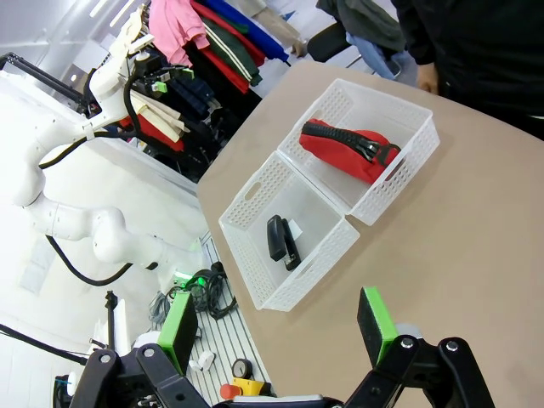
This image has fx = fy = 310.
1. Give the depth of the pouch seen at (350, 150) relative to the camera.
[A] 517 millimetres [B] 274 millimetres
[A]
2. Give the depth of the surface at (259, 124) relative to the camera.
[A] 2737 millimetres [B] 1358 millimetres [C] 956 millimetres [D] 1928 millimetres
[C]
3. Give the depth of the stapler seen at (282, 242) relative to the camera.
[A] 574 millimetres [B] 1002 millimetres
[A]
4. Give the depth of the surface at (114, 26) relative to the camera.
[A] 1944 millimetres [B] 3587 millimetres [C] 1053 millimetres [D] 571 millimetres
[B]
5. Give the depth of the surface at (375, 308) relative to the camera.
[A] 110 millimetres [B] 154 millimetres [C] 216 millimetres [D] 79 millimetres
[A]
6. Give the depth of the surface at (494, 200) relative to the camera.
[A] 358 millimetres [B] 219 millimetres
[A]
